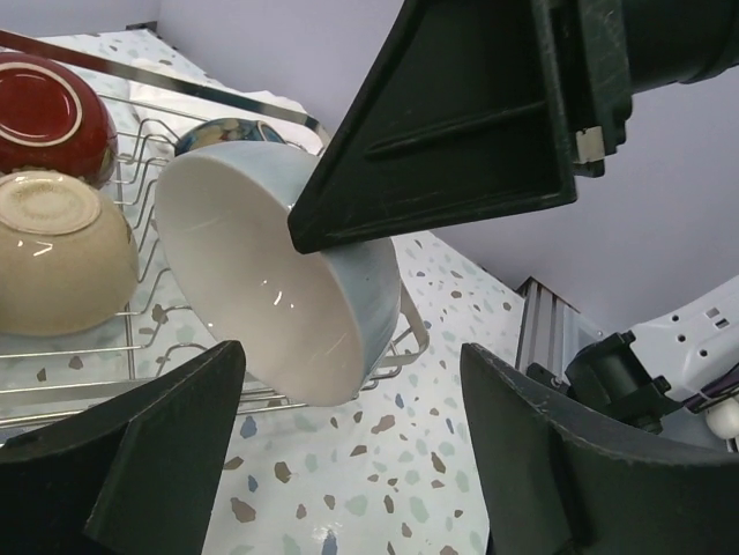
**From the dark red bowl at [46, 116], is the gripper toward the left or right edge of the image?**
right

**If the robot picked up the dark red bowl at [46, 116] and set it down at the white bowl at [267, 290], would the object move farther from the camera or closer to the camera?**
closer

**The dark blue patterned bowl at [221, 132] is the target. Which way does the dark red bowl at [46, 116] have to move in the image to reach it, right or left?**
right

**Seen in this image, does the gripper lie left or right of the white bowl at [267, 290]?**
right

**Does going left move the gripper toward the beige bowl at [58, 256]? Reply YES or NO.**
YES

**For the white bowl at [267, 290] to reach the dark blue patterned bowl at [221, 132], which depth direction relative to the camera is needed: farther or closer?**
farther

**To get to the beige bowl at [58, 256], what vertical direction in the photo does the dark red bowl at [46, 116] need to move in?**
down

